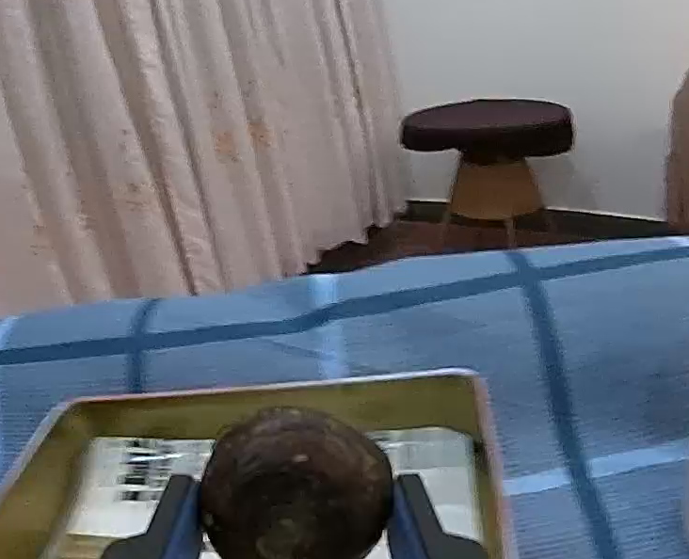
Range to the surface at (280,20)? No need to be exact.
1.9 m.

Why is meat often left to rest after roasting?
Resting lets the juices settle back into the meat, so less runs out when it is cut.

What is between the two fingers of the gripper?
A dark brown round object.

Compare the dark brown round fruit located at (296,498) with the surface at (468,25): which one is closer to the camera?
The dark brown round fruit located at (296,498).

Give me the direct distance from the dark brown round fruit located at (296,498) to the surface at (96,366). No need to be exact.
0.2 m.

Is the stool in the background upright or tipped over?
The stool is standing upright.

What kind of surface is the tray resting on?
The tray is resting on a blue checked cloth.

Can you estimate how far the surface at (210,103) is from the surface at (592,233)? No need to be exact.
1.6 m.

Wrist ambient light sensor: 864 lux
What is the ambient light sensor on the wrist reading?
The ambient light sensor is reading 864 lux.

